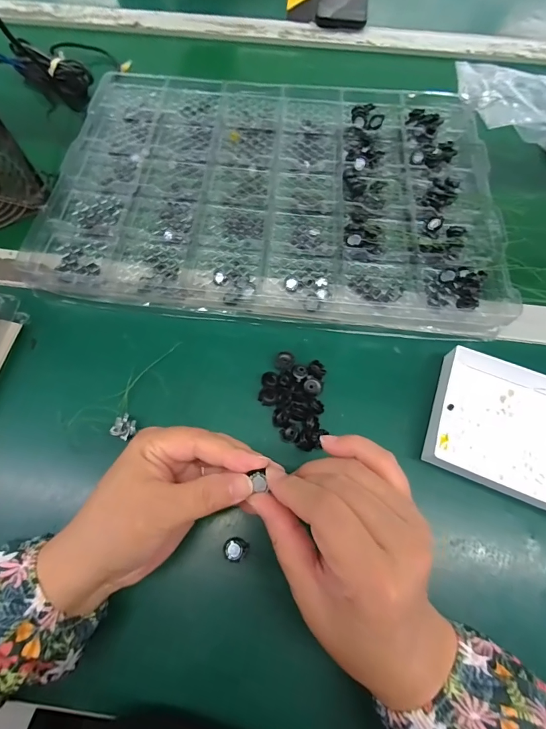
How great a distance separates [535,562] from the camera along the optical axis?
11.86 inches

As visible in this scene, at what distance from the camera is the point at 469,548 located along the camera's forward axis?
0.302 meters

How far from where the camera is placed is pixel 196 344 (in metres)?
0.342

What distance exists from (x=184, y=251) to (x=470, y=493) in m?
0.324

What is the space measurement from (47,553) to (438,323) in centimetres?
34.0

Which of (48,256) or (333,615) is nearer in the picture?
(333,615)

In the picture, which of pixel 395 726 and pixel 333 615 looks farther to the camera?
pixel 395 726

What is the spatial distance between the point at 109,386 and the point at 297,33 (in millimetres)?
573

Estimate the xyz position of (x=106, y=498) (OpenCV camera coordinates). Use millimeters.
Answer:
(-92, 73, 211)

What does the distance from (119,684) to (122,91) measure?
0.599 meters

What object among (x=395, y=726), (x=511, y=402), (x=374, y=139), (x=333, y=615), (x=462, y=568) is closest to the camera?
(x=333, y=615)

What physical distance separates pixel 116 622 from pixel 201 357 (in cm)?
20.5

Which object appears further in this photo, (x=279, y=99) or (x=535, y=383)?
(x=279, y=99)

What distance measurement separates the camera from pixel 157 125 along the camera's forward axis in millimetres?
425

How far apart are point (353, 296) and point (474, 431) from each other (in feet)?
0.497

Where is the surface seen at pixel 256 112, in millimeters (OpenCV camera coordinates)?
(-21, -310, 446)

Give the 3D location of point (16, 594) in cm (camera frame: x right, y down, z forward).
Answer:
(-13.6, 12.0, 20.3)

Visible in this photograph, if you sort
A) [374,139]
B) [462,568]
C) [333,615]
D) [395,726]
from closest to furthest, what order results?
[333,615] < [395,726] < [462,568] < [374,139]

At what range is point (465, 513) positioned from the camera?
12.22 inches

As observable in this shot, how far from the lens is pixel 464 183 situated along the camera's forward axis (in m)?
0.406

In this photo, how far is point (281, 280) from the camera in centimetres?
35.7

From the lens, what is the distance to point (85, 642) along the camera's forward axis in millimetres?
222

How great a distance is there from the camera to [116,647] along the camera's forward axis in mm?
273
